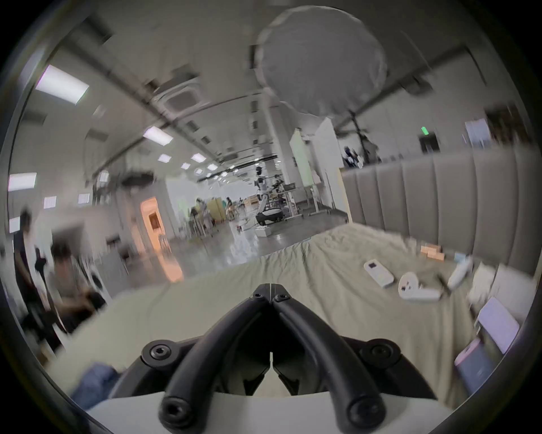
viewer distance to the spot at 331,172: 2.95m
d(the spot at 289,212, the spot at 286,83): 3.44m
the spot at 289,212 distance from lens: 4.16m
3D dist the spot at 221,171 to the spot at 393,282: 6.39m
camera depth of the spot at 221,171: 5.95m
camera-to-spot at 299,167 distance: 4.14m
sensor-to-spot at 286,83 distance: 0.83m
